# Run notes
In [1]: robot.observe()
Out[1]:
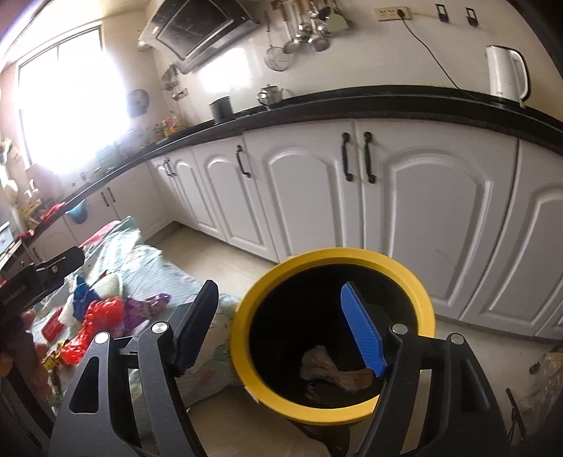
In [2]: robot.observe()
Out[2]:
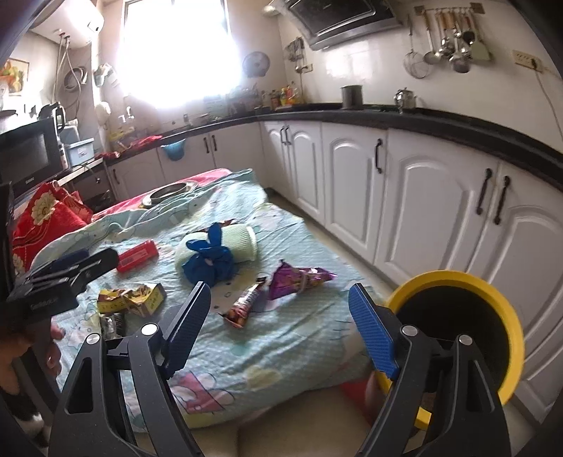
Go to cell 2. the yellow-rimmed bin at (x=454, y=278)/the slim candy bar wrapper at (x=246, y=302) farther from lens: yellow-rimmed bin
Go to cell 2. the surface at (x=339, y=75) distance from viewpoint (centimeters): 130.5
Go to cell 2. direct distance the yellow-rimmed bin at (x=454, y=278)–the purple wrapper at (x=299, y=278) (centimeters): 28.5
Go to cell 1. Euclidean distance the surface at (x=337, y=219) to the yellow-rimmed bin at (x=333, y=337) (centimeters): 35.1
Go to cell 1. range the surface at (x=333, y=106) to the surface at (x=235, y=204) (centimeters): 64.2
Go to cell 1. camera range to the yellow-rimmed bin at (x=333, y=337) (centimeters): 41.6
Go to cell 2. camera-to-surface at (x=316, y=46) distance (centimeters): 126.3
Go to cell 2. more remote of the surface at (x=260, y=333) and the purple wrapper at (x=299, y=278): purple wrapper at (x=299, y=278)
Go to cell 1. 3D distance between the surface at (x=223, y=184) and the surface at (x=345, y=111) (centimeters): 64.7
